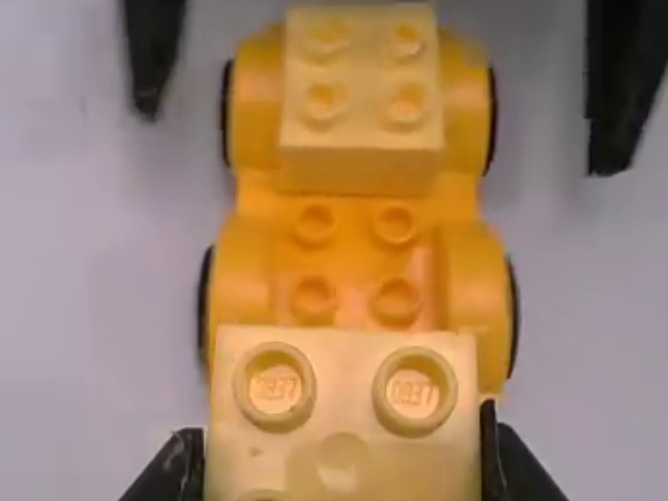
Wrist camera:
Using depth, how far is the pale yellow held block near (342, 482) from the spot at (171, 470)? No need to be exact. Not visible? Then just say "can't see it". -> 19 millimetres
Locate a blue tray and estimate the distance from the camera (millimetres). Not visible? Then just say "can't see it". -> can't see it
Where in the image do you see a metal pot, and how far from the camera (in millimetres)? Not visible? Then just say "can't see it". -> can't see it
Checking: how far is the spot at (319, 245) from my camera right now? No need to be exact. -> 150 millimetres
